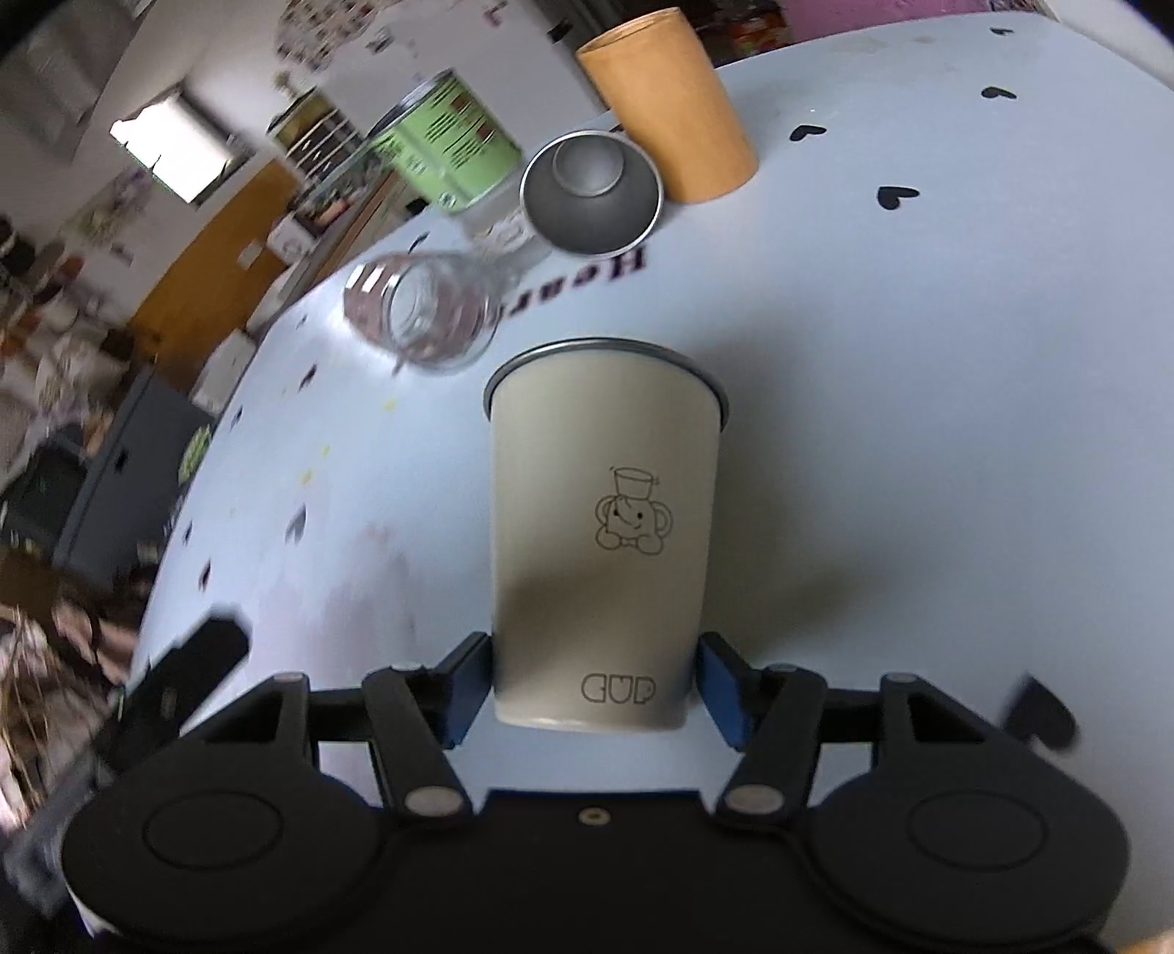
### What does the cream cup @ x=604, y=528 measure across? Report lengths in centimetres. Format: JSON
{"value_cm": 5.3}

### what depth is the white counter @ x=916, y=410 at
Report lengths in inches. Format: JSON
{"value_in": 6.7}

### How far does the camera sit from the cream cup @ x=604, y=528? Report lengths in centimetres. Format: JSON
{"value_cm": 12.0}

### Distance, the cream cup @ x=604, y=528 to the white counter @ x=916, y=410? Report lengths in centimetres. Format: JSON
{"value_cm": 12.9}

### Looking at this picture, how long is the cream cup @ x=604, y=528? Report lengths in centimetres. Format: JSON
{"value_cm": 8.9}

